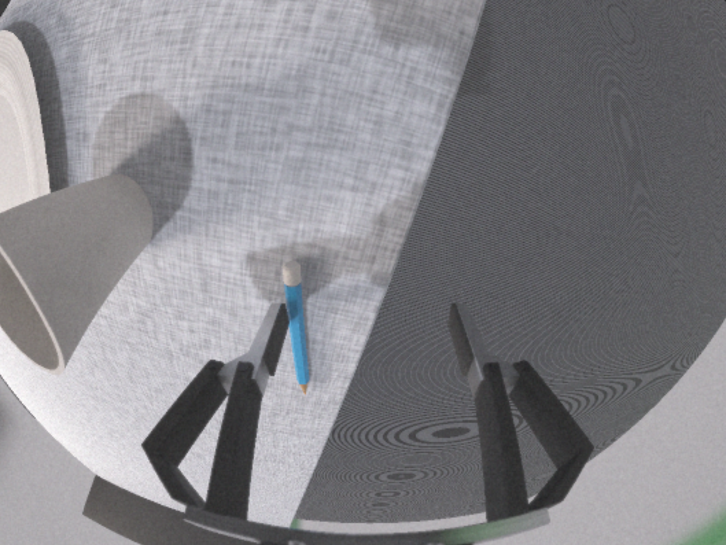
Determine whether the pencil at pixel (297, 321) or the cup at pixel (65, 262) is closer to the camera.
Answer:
The cup.
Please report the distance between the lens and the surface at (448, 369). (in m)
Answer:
1.16 meters.
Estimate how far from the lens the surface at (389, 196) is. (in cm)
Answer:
13 centimeters.
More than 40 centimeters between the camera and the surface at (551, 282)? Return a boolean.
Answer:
True
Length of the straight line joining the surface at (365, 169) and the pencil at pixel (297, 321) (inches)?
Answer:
3 inches.
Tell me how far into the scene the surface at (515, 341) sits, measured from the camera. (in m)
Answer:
1.09 meters.
